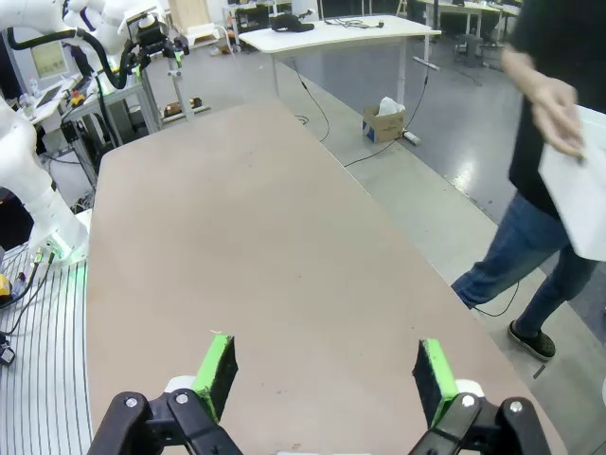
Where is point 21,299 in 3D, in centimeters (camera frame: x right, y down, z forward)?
(-83.8, 18.3, 74.0)

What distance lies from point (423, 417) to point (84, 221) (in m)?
1.09

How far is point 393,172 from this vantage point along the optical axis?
2.28 metres

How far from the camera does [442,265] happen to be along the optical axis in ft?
5.47

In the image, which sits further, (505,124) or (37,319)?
(505,124)

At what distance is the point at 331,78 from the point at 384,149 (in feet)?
5.73

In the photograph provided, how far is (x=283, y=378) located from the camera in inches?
17.19

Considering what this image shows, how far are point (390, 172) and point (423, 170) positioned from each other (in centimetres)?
24.9

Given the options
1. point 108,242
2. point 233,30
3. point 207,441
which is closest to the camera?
point 207,441

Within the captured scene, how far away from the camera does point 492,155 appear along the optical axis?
2.34 metres

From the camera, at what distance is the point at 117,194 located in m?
0.79

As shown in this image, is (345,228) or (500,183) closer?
(345,228)

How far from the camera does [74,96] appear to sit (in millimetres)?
2055

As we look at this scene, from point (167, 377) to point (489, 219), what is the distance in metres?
1.99

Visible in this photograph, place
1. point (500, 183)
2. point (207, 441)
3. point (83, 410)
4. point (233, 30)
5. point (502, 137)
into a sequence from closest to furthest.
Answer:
1. point (207, 441)
2. point (83, 410)
3. point (500, 183)
4. point (502, 137)
5. point (233, 30)

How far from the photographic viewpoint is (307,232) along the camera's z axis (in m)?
0.63

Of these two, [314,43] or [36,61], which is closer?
[314,43]

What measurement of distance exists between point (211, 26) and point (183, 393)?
8.490 ft

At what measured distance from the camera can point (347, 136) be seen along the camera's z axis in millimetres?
2686

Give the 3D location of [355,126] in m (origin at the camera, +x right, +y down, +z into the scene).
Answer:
(0.453, -0.959, 2.803)

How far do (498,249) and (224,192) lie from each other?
748 mm

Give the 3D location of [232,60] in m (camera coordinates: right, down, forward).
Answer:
(-1.106, -2.760, 4.701)

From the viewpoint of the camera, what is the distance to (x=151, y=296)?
0.55m
